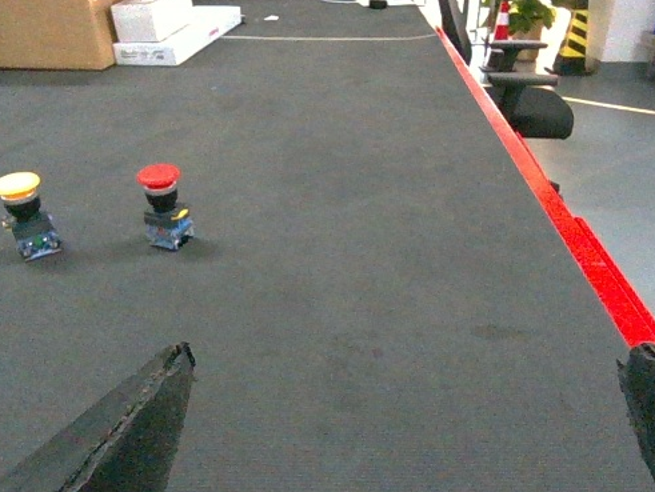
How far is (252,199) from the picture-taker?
2.113 ft

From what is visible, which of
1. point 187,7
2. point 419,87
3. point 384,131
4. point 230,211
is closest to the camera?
point 230,211

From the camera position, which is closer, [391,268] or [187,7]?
[391,268]

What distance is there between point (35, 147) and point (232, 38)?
0.79 meters

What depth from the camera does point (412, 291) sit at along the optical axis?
481mm

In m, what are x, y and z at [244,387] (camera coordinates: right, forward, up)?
(-0.059, 0.389, -0.101)

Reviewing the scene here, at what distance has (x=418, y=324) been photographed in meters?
0.44

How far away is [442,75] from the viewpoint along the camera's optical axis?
3.632 feet

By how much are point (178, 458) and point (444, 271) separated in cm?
28.5

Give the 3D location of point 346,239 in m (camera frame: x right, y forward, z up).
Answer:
(0.020, 0.563, 0.007)

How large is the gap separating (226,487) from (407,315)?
0.655 ft

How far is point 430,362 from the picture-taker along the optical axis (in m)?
0.40

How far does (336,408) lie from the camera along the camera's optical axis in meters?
0.37

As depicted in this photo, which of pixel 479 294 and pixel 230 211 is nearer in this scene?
pixel 479 294

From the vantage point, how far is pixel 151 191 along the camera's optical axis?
20.08 inches

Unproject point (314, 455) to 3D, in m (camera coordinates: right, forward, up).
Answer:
(-0.008, 0.341, -0.132)

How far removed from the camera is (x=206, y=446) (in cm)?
34.9

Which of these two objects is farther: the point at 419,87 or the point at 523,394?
the point at 419,87

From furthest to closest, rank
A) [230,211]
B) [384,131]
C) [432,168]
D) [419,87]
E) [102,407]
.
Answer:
[419,87], [384,131], [432,168], [230,211], [102,407]

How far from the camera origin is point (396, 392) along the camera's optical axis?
38.1 centimetres

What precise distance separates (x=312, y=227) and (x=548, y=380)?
0.29 metres

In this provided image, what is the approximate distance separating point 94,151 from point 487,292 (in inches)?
23.43

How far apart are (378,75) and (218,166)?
519 mm
